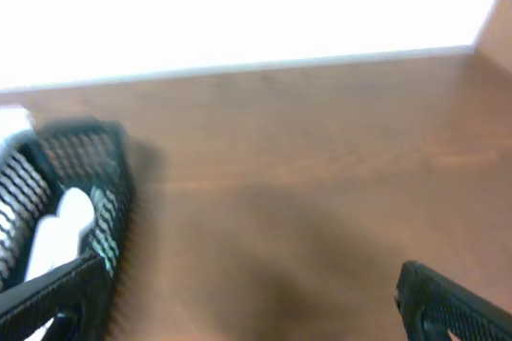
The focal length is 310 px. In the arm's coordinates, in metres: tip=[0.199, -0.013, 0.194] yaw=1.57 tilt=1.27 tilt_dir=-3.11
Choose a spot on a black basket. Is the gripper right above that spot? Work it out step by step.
Black basket: pixel (73, 158)
Going straight down, the gripper lands: below the picture
Offset right in the picture ≈ -0.232 m
Offset up in the picture ≈ 0.239 m
Picture right, in the arm's axes = (cos(yaw), sin(yaw)) = (cos(1.57), sin(1.57)) = (0.001, 1.000)
Picture up, in the arm's axes = (-sin(yaw), cos(yaw)) = (-1.000, 0.001)
Move = offset right × picture right + offset up × picture up = -0.232 × (0.001, 1.000) + 0.239 × (-1.000, 0.001) = (-0.239, -0.232) m
Goal = tip + move = (0.199, -0.013) + (-0.239, -0.232) = (-0.040, -0.245) m
Distance to move = √((-0.239)² + (-0.232)²) = 0.333 m
Lined up (within 0.02 m)? 0.333 ≥ 0.02, so no
